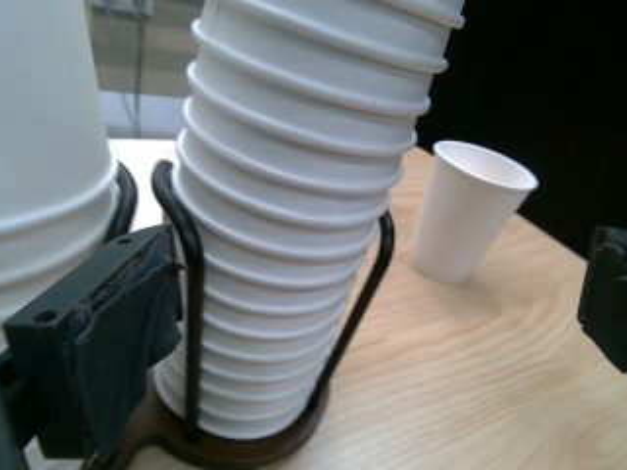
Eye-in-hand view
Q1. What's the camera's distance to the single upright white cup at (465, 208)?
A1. approx. 34.0 centimeters

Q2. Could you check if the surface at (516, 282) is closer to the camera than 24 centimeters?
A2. no

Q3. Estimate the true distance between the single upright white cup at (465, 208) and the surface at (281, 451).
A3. approx. 22.9 centimeters

